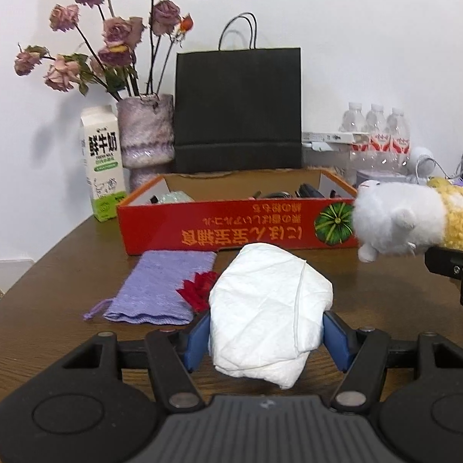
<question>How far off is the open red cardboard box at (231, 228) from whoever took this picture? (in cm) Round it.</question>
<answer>36 cm or so.</answer>
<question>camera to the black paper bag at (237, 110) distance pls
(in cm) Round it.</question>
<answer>The camera is 52 cm from the black paper bag at (237, 110).</answer>
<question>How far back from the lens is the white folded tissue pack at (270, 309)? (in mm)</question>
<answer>About 151 mm.</answer>
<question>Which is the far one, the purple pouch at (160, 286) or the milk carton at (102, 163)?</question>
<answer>Looks like the milk carton.</answer>
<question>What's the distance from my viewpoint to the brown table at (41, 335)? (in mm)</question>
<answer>Roughly 207 mm from the viewpoint.</answer>
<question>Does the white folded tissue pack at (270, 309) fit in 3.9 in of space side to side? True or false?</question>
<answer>true</answer>
